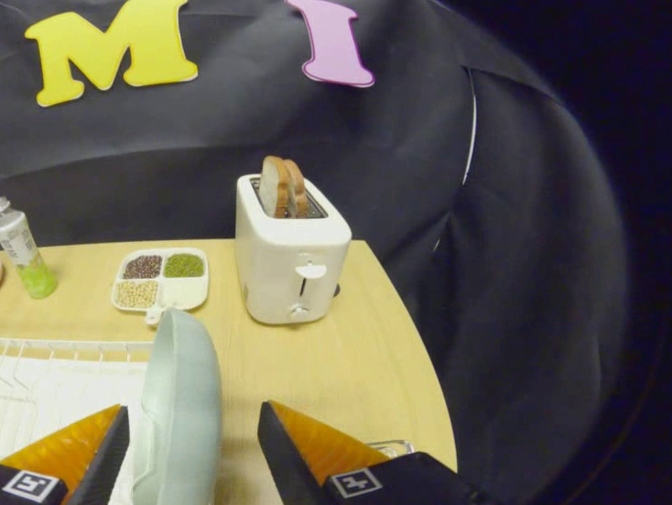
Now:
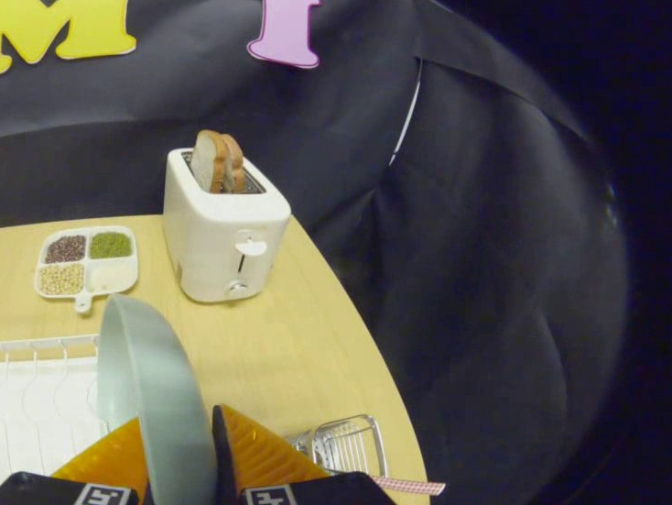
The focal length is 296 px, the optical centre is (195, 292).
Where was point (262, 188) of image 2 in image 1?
[325, 212]
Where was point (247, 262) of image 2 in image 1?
[309, 286]
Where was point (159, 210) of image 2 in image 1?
[232, 235]
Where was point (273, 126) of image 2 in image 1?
[341, 150]
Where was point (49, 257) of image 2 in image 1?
[127, 274]
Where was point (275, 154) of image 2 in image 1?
[345, 179]
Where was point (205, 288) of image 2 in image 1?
[268, 309]
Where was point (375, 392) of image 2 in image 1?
[424, 423]
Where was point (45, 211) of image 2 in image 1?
[125, 231]
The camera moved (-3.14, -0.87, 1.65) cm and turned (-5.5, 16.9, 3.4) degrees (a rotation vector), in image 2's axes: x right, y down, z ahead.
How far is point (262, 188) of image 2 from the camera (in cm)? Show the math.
In image 1: (325, 212)
Lens distortion: too large to triangulate
Depth by eye: about 35.0 cm
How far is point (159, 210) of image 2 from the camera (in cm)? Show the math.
In image 1: (232, 235)
Lens distortion: too large to triangulate
Depth by eye: about 65.8 cm
